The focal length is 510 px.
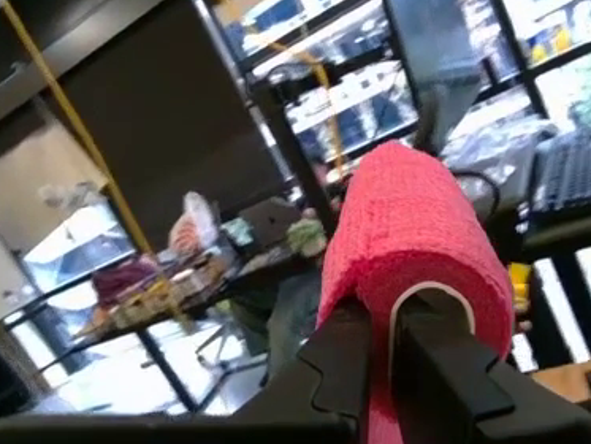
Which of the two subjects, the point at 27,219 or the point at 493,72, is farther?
the point at 27,219

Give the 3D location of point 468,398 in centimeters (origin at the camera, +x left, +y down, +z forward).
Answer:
(-2.1, 2.1, 6.0)

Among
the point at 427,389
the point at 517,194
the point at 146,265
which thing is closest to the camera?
the point at 427,389

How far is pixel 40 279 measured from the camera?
4572 millimetres

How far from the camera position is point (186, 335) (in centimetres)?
386.1

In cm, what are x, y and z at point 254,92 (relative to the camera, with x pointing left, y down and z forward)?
(8.6, -27.8, 111.3)

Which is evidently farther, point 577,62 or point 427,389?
point 577,62

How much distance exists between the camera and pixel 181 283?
2496 millimetres

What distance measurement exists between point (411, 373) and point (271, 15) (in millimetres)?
3571

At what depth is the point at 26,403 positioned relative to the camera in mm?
4689

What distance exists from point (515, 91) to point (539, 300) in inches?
94.04

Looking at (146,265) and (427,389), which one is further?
(146,265)

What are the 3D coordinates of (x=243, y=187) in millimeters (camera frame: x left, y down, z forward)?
(362, -240, 3657)

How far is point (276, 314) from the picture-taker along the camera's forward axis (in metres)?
2.668

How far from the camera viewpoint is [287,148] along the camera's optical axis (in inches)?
44.44

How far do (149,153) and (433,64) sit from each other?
10.213ft

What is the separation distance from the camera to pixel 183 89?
3.620 meters

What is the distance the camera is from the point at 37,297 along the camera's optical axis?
4636 millimetres

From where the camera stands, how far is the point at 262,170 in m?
3.584

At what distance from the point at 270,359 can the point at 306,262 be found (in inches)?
32.42

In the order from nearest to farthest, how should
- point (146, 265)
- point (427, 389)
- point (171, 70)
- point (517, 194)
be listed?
point (427, 389) → point (517, 194) → point (146, 265) → point (171, 70)

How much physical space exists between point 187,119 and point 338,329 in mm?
3727

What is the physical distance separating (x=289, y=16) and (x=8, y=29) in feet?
7.082
